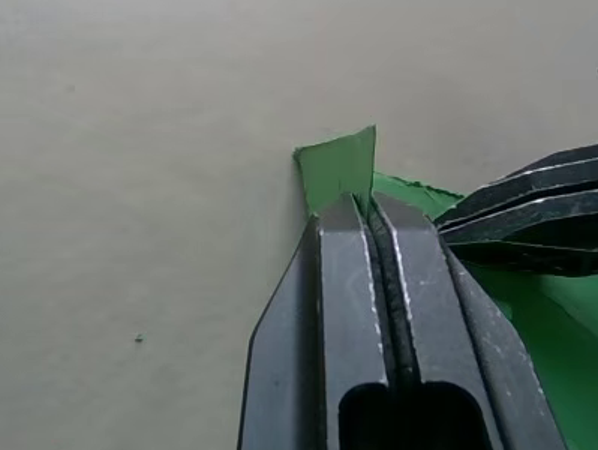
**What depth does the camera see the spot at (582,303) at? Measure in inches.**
Approximately 6.5 in

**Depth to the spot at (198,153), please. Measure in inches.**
Approximately 5.9 in

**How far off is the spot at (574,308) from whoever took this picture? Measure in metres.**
Approximately 0.162 m

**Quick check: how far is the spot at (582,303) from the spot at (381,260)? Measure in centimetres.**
Approximately 11.4 cm

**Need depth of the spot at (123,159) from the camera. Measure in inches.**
Approximately 5.5 in

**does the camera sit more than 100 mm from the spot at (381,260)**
No

